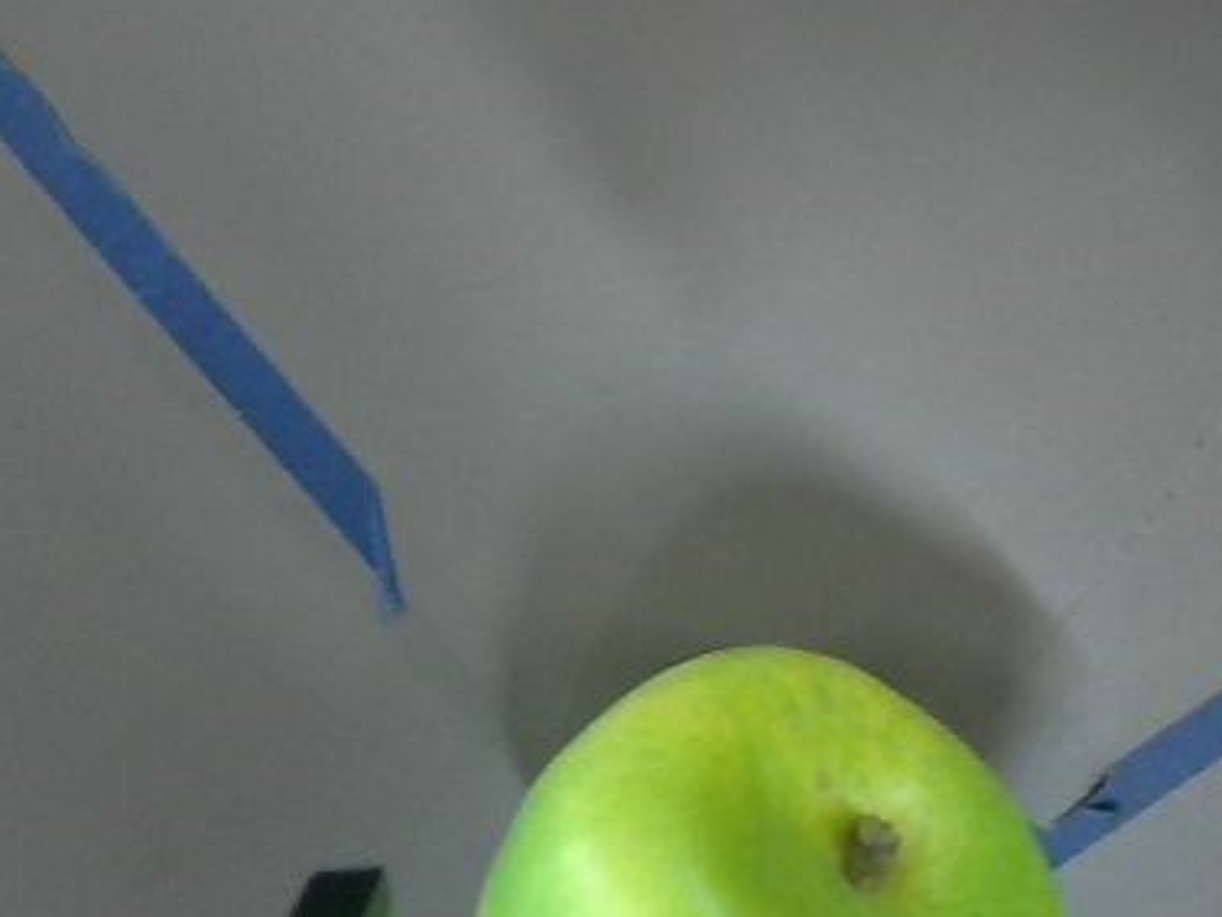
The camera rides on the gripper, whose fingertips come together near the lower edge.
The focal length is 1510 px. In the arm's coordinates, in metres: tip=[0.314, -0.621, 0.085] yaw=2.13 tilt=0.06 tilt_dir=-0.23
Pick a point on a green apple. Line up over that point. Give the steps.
Green apple: at (771, 912)
Spot straight below the gripper: (831, 700)
Error right in the image ≈ -0.009 m
Error up in the image ≈ -0.020 m
Image right, in the arm's axes = (cos(yaw), sin(yaw)) = (cos(2.13), sin(2.13)) = (-0.531, 0.848)
Image up, in the arm's axes = (-sin(yaw), cos(yaw)) = (-0.848, -0.531)
Move = error right × image right + error up × image up = -0.009 × (-0.531, 0.848) + (-0.020) × (-0.848, -0.531) = (0.022, 0.003) m
Goal = tip + move = (0.314, -0.621) + (0.022, 0.003) = (0.336, -0.618) m
Distance to move = √(0.022² + 0.003²) = 0.022 m
Lined up before the move (within 0.02 m)? 0.022 ≥ 0.02, so no
